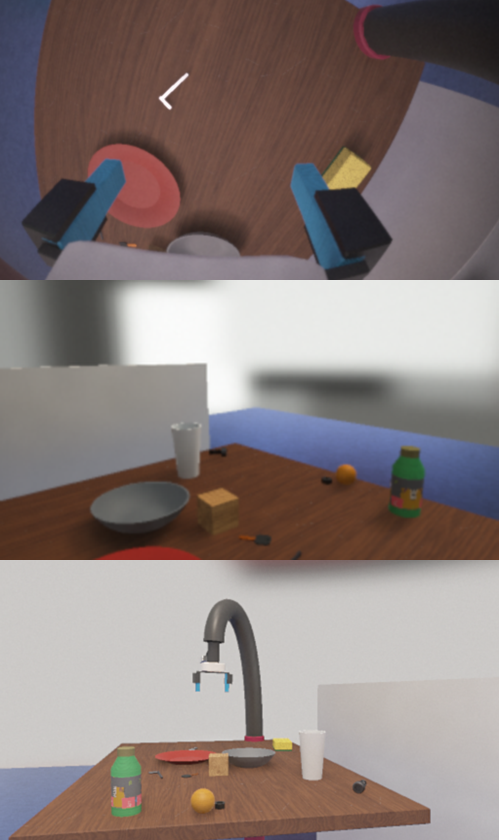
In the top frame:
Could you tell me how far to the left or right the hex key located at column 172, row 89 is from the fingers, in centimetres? Around 6.7 centimetres to the left.
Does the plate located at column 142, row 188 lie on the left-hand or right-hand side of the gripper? Easy: left.
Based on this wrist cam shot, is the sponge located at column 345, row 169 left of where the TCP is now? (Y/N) N
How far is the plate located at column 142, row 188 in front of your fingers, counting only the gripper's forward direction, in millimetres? Approx. 204 millimetres.
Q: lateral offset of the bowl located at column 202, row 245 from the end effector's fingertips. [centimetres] 3.3 centimetres to the left or so.
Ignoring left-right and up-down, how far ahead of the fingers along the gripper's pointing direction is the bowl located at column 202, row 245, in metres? About 0.197 metres along the axis.
